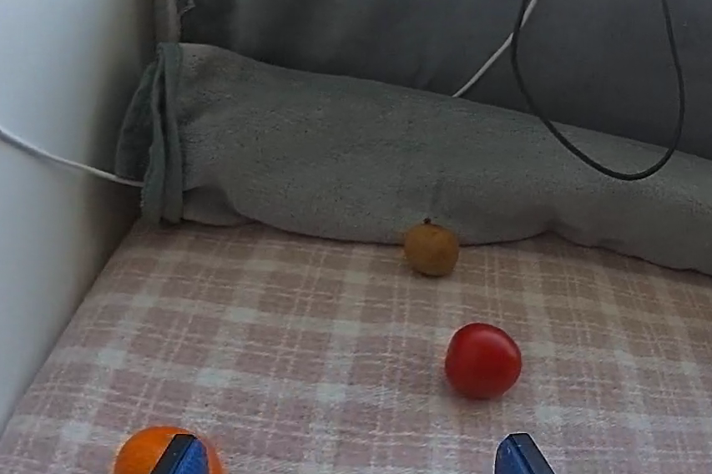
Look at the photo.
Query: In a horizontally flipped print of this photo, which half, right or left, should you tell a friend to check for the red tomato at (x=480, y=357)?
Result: left
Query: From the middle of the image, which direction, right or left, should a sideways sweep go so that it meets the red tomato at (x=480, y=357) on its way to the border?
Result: right
